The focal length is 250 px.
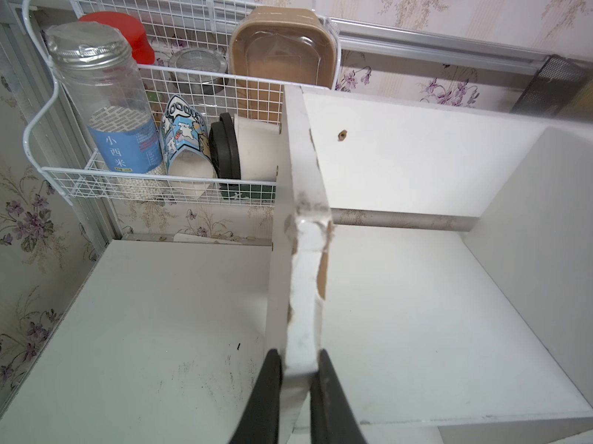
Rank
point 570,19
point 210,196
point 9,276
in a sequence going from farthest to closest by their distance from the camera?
1. point 570,19
2. point 9,276
3. point 210,196

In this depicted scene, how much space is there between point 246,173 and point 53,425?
36.3 centimetres

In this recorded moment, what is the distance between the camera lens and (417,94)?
1.423ft

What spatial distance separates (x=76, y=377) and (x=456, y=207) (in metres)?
0.492

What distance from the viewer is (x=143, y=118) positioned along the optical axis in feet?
0.819

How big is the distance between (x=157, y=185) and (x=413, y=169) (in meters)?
0.264

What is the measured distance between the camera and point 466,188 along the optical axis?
0.646 ft

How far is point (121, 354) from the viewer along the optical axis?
36.1 cm

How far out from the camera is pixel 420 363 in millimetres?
152

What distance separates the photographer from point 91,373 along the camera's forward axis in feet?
1.120

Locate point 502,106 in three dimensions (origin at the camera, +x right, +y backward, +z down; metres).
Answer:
(0.381, -0.455, -0.201)

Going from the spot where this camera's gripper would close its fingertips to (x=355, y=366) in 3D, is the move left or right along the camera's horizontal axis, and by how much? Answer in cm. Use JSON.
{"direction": "right", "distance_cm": 3.4}

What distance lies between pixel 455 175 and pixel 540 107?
0.375 meters

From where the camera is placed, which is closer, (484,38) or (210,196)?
(210,196)

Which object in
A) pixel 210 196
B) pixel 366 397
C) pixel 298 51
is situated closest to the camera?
pixel 366 397

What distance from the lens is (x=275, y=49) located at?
269mm

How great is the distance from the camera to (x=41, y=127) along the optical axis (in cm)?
36.6

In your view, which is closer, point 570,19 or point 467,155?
point 467,155

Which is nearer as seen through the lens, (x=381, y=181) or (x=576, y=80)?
(x=381, y=181)

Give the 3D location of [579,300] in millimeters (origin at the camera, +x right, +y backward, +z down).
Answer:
(173, -151, 45)

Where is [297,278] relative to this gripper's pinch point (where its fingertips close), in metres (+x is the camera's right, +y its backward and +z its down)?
(-0.001, 0.030, -0.035)

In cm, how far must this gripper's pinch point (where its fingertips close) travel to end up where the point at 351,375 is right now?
6.5

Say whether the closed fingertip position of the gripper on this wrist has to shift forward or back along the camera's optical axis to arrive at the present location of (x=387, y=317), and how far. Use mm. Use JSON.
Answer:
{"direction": "forward", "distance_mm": 76}

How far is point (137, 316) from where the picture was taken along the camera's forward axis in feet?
1.320

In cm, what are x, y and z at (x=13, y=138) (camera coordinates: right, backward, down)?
(-39.0, -34.4, -10.9)

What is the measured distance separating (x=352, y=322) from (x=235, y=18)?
0.355m

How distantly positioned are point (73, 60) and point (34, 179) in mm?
299
